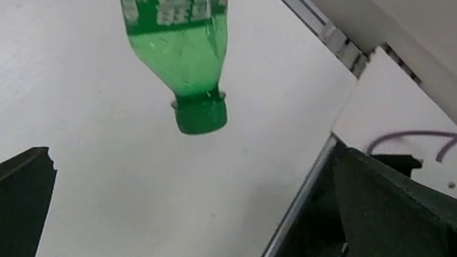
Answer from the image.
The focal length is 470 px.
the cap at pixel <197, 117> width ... 0.7 inches
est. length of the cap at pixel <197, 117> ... 1.1 inches
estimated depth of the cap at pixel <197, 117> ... 10.3 inches
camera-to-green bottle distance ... 9.1 inches
